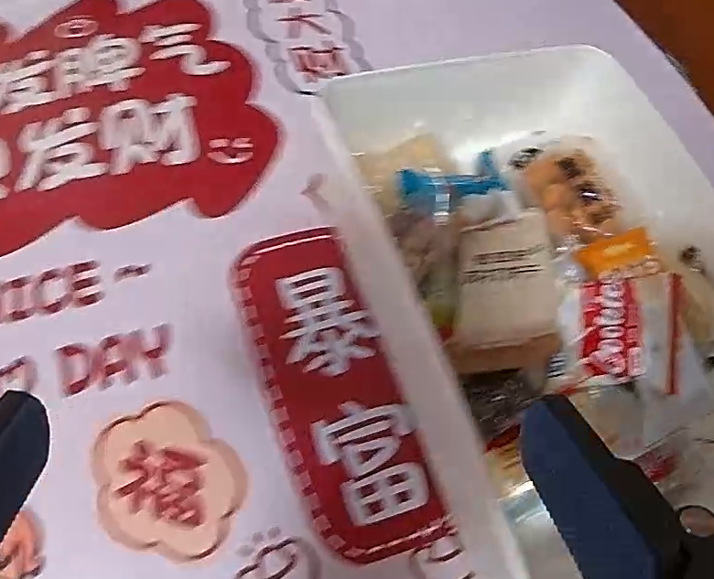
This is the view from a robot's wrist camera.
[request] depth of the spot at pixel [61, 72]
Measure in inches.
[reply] Maybe 16.0 in.
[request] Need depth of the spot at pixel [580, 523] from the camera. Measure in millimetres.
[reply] Roughly 87 mm.
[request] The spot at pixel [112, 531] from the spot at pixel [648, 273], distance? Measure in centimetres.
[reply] That's roughly 33.1 cm.
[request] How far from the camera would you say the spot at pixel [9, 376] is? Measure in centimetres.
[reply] About 29.2 cm.
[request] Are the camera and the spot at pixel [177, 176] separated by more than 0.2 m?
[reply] Yes
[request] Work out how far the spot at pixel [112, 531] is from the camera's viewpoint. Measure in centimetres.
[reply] Somewhere near 26.5 cm.
